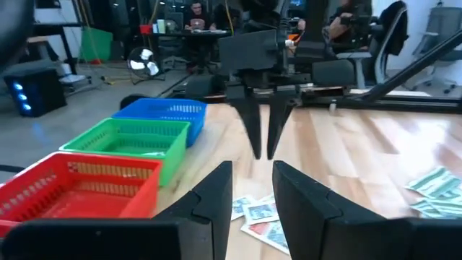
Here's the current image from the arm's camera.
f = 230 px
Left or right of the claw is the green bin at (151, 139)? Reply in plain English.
Aligning the TCP with the green bin at (151, 139) requires a shift to the left.

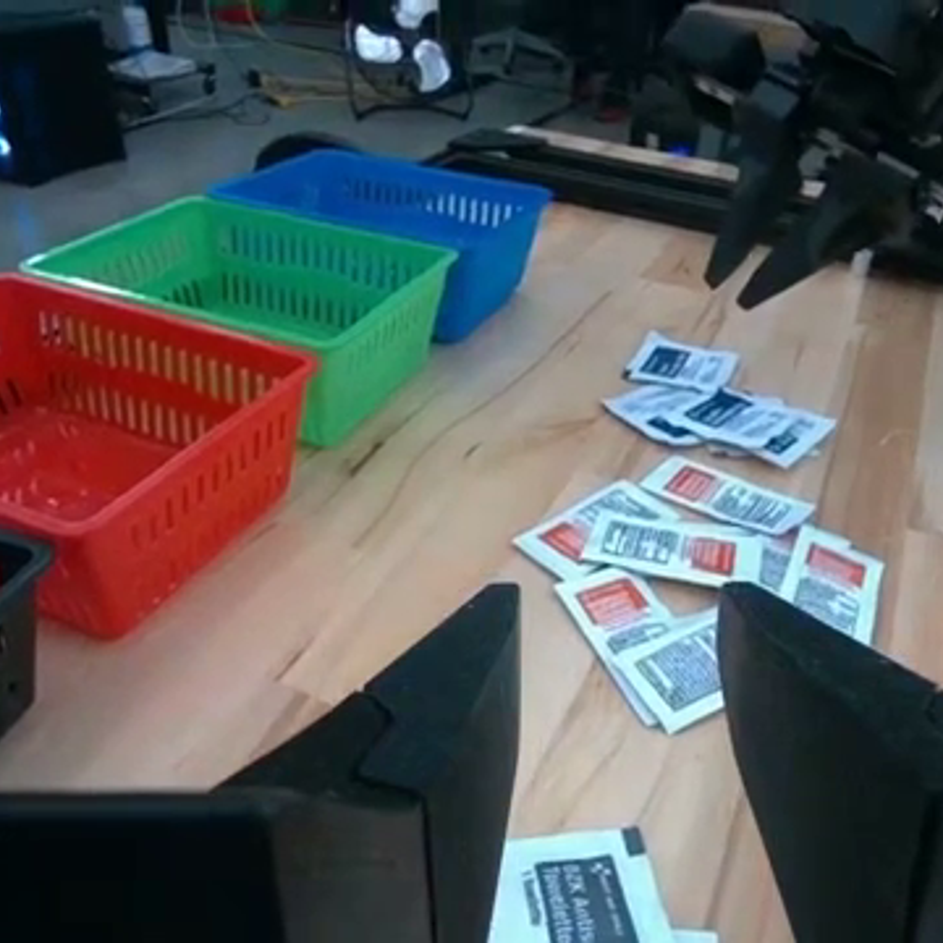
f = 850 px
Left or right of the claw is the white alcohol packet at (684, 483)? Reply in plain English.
Aligning the TCP with the white alcohol packet at (684, 483) requires a shift to the right.

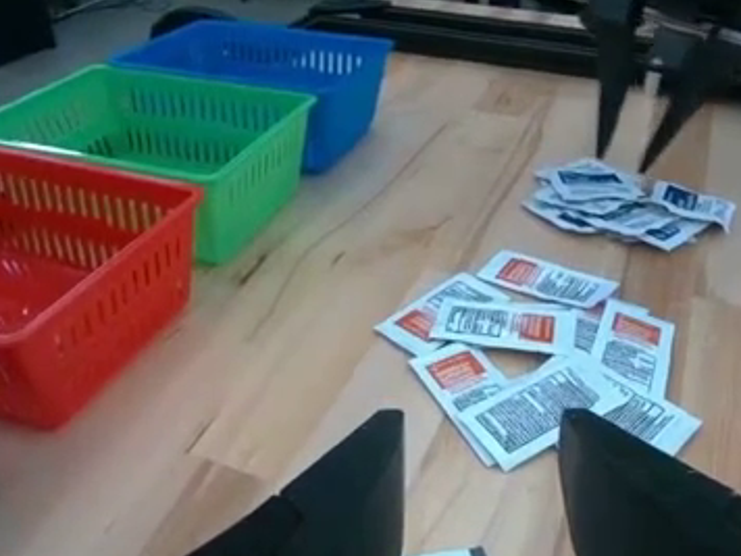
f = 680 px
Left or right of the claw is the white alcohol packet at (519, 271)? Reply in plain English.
Aligning the TCP with the white alcohol packet at (519, 271) requires a shift to the right.

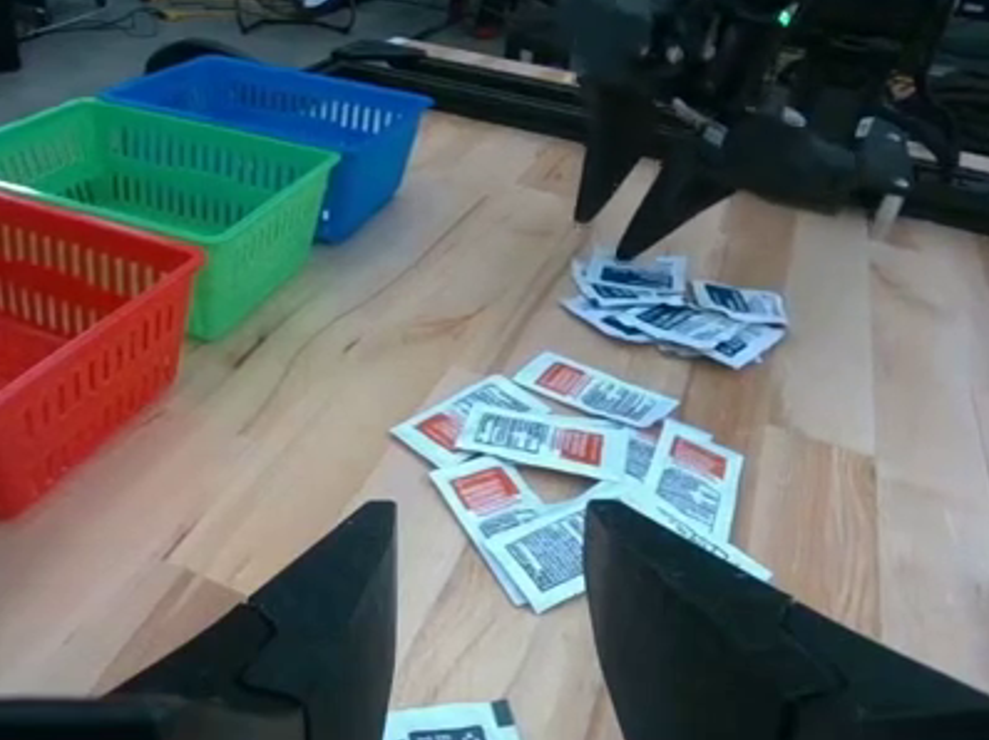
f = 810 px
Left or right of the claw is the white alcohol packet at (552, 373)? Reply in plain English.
Aligning the TCP with the white alcohol packet at (552, 373) requires a shift to the right.

